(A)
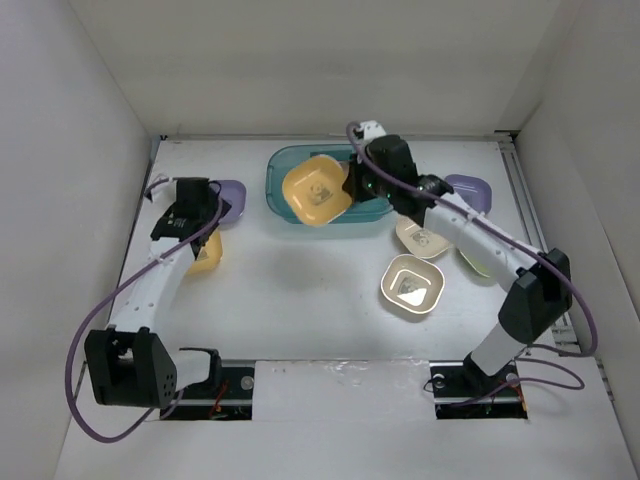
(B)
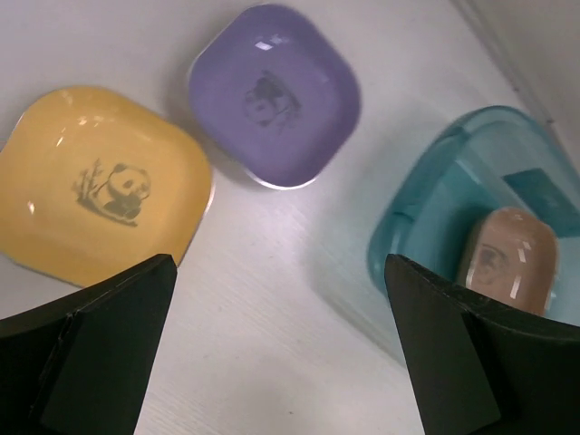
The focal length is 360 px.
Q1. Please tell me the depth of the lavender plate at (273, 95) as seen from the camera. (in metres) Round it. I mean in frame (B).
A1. ~0.34 m

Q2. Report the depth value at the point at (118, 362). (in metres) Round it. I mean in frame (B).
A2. ~0.10 m

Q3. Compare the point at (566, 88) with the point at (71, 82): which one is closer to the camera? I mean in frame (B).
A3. the point at (71, 82)

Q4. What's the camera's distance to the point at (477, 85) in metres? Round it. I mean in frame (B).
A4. ~0.44 m

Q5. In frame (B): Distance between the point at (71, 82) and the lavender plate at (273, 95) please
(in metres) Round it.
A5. ~0.17 m

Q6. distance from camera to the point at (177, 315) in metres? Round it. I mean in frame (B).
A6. ~0.32 m

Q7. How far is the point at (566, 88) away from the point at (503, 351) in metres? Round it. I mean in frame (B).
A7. ~0.52 m

